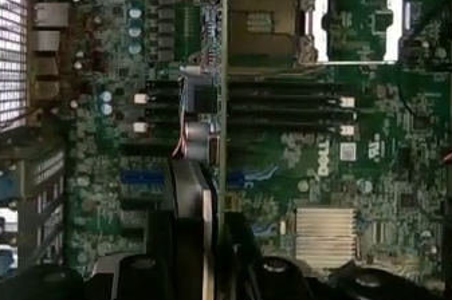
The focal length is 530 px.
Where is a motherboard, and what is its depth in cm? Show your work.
Location: (334, 174)
Endpoints: (44, 93), (448, 93)
Size in the image = 448 − 44 = 404 px
True size ≈ 29.6 cm
Depth = focal length × true size / size in the image = 530 × 29.6 / 404 = 38.8 cm
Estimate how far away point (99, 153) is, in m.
0.40
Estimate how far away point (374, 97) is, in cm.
38.7
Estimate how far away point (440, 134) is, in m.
0.39
